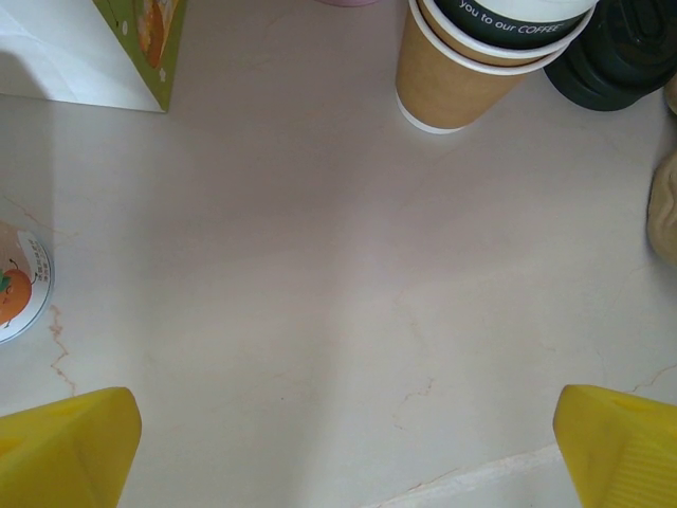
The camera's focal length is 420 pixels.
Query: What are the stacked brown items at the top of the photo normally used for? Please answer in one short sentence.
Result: They are normally used for holding hot drinks.
Query: How far should the end effector advance along its axis to be level with the small sealed tub seen at (13, 284)? Reply in plain English.
Result: The along-axis distance from the fingertips to the small sealed tub seen at (13, 284) works out to 11.4 centimetres.
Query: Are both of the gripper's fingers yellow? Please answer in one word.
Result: Yes
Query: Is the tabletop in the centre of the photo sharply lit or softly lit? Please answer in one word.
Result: Softly
